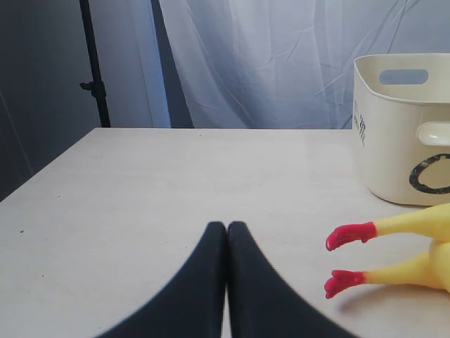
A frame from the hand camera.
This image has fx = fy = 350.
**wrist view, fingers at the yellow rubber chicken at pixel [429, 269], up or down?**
Down, in the image.

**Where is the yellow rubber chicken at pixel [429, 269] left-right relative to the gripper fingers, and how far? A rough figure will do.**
It comes to 18 centimetres right.

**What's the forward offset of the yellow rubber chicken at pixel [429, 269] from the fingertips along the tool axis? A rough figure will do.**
About 16 centimetres, forward only.

